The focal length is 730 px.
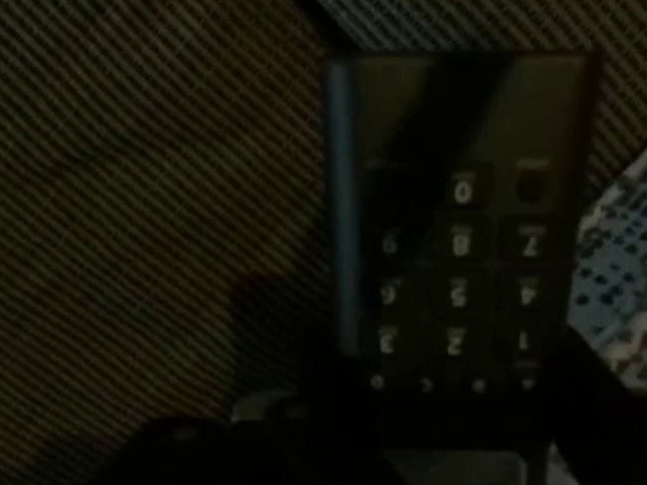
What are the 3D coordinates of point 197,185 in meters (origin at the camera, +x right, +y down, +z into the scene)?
(-0.054, -0.024, 0.312)

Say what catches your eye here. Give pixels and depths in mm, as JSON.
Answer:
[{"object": "remote", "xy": [471, 242], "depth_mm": 137}]

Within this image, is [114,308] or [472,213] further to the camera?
[114,308]

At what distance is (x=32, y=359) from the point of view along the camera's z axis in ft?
1.084

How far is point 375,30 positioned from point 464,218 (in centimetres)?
17.3

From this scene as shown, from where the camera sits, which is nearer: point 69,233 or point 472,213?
point 472,213

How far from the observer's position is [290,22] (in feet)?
0.973

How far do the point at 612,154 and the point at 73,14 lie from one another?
0.719ft

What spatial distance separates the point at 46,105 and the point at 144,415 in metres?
0.146

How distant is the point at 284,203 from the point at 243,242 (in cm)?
2.5

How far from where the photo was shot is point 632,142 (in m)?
0.296

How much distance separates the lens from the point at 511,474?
152 mm

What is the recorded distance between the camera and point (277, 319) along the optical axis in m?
0.329

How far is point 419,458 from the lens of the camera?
150mm

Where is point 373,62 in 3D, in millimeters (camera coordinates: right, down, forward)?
(9, -31, 128)

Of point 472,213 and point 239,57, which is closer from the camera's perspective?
point 472,213

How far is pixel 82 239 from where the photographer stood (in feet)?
1.030

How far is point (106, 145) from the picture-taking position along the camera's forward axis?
304 mm
